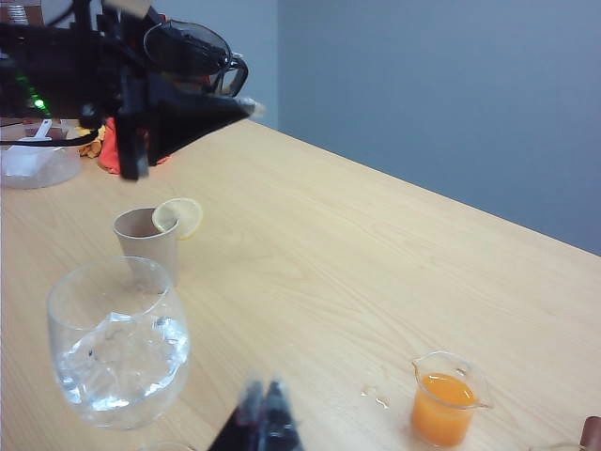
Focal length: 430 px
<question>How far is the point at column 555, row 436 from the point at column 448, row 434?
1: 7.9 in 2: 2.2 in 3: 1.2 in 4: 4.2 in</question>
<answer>4</answer>
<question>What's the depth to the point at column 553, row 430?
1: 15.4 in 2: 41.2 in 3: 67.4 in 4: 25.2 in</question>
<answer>1</answer>
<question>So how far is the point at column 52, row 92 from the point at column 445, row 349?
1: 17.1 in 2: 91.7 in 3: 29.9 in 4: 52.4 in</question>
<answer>1</answer>
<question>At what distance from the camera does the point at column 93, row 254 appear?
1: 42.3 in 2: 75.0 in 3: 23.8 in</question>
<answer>3</answer>
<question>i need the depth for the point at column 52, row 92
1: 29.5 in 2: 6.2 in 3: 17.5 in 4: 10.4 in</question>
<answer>4</answer>
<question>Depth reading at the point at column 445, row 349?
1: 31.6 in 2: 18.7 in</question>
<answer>2</answer>
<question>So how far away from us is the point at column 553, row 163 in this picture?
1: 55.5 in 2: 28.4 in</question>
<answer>1</answer>
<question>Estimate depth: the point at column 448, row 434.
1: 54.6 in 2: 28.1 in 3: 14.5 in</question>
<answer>3</answer>
